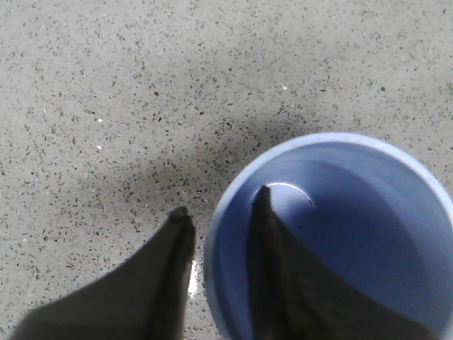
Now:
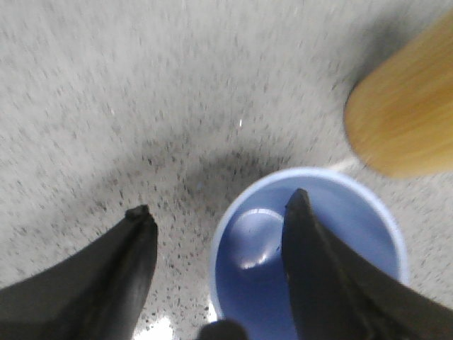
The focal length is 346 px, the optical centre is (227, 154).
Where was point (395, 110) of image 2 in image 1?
out of view
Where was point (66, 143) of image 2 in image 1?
[434, 15]
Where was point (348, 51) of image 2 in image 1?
out of view
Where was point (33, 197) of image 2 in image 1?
[389, 56]
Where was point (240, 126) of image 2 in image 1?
out of view
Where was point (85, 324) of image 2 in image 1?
on the gripper
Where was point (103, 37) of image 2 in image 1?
out of view
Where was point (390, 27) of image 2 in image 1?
out of view
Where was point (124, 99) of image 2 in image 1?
out of view
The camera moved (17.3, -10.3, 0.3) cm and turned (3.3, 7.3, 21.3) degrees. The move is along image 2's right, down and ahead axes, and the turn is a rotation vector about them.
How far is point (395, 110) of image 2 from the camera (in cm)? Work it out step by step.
In image 1: out of view, so can't triangulate
Depth by eye ≈ 19.3 cm
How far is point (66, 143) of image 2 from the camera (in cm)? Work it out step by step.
In image 1: (434, 15)
Lens distortion: small
With the camera's turn undone = (434, 15) rotated by (-3.3, -7.3, -21.3) degrees = (320, -8)
Parallax in x = 320 - 66 = 254 px
Pixels from centre = 320 - 227 = 93 px
Depth = (focal length × move right - pixels from centre × move ahead) / parallax = (346 × 17.3 - 93 × 0.3) / 254 = (5985.8 - 27.9) / 254 = 5957.9 / 254 = 23.5 cm
